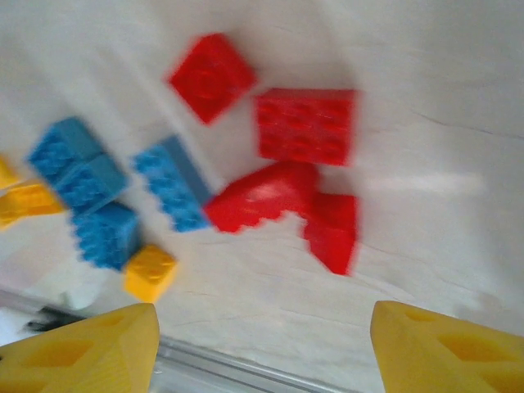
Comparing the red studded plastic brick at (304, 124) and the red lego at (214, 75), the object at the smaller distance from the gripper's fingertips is the red studded plastic brick.
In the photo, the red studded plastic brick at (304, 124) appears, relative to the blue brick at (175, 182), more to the right.
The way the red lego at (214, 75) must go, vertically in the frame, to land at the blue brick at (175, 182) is down.
